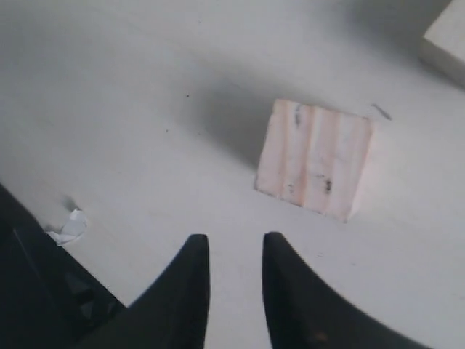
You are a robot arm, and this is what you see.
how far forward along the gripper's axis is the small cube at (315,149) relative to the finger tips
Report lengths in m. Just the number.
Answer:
0.064
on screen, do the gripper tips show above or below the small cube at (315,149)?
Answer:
below
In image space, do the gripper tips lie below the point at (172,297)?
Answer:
no
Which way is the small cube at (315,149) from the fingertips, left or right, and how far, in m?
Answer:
right 0.040
